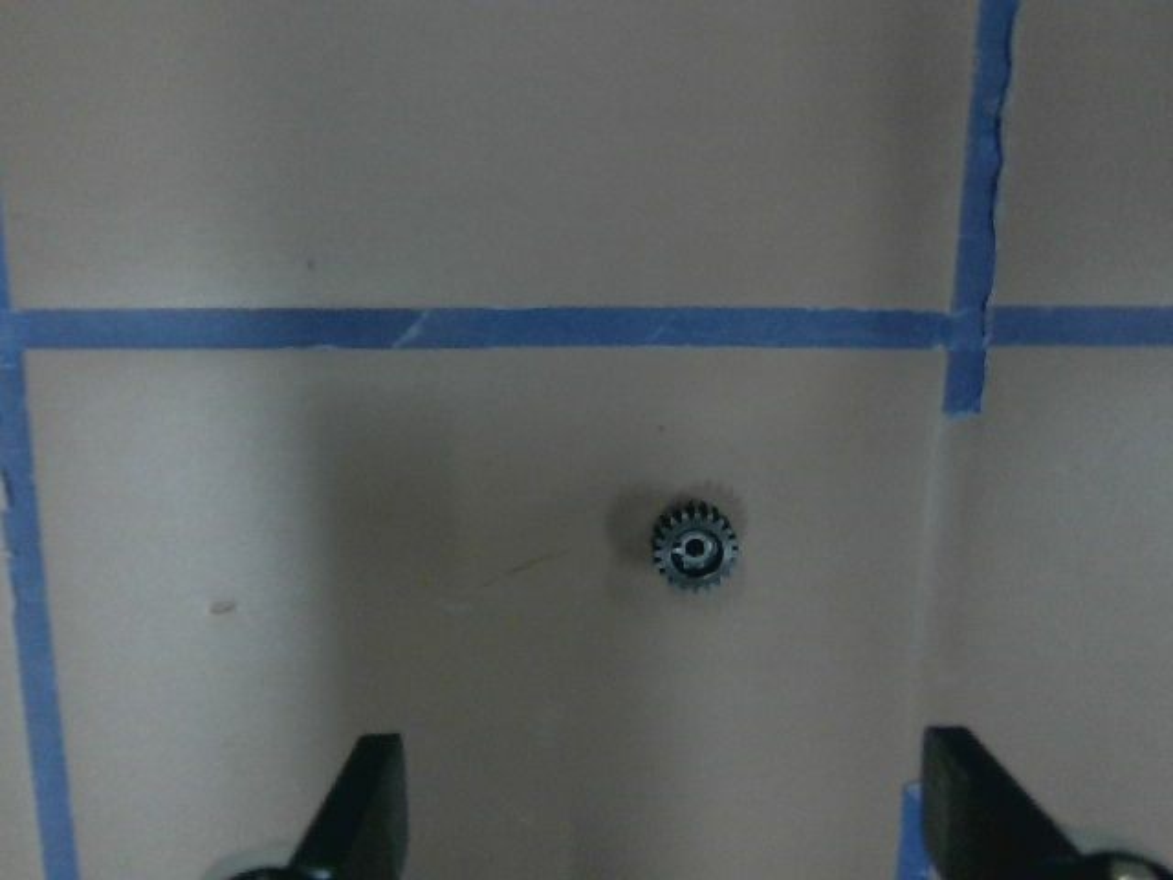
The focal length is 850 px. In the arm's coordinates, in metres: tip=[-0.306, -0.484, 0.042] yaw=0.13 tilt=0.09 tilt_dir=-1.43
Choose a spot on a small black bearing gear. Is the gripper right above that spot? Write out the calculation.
Small black bearing gear: pixel (693, 541)
Going straight down, the gripper lands at: (641, 635)
Offset right in the image ≈ 0.013 m
Offset up in the image ≈ 0.024 m
Image right, in the arm's axes = (cos(yaw), sin(yaw)) = (cos(0.13), sin(0.13)) = (0.992, 0.130)
Image up, in the arm's axes = (-sin(yaw), cos(yaw)) = (-0.130, 0.992)
Move = offset right × image right + offset up × image up = 0.013 × (0.992, 0.130) + 0.024 × (-0.130, 0.992) = (0.010, 0.025) m
New position = tip + move = (-0.306, -0.484) + (0.010, 0.025) = (-0.296, -0.459) m
Distance to move = √(0.010² + 0.025²) = 0.027 m
Lined up (within 0.02 m)? 0.027 ≥ 0.02, so no
